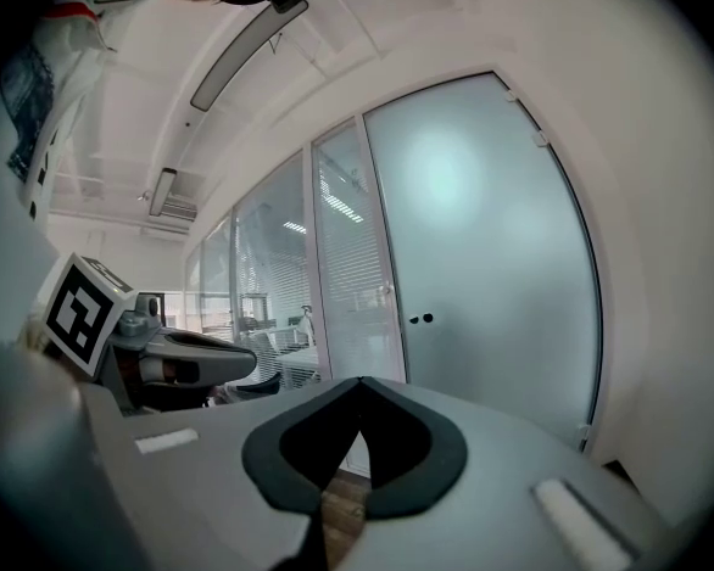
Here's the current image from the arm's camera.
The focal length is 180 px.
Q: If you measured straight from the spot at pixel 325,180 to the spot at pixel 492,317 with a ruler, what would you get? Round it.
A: 111 centimetres or so.
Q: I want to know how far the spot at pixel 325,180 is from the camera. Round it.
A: I'd say 101 centimetres.
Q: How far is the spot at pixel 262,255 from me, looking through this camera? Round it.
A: The spot at pixel 262,255 sits about 127 centimetres away.
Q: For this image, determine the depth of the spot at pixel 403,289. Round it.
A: 78 centimetres from the camera.
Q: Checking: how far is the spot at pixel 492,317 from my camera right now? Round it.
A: Close to 59 centimetres.
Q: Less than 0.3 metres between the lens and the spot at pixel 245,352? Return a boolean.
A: True
